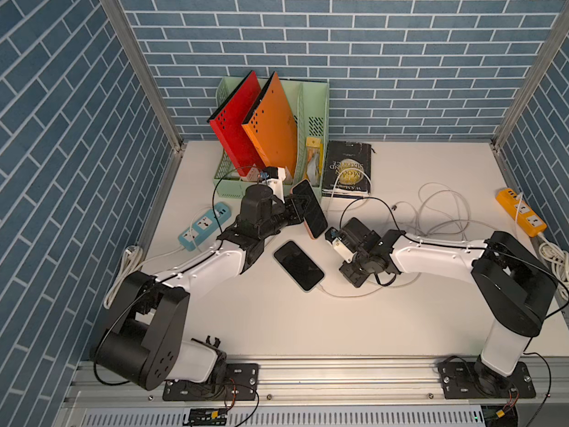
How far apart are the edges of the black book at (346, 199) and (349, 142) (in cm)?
22.7
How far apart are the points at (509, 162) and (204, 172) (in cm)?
108.5
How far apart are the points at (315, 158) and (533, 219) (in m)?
0.679
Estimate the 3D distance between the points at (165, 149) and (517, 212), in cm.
117.2
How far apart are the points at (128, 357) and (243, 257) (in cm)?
23.7
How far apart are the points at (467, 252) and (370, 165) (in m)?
0.634
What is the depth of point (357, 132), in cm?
124.7
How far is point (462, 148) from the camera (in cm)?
123.2
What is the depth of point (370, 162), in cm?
115.2
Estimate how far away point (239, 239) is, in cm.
67.0
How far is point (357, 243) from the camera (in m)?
0.722
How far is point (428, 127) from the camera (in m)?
1.234
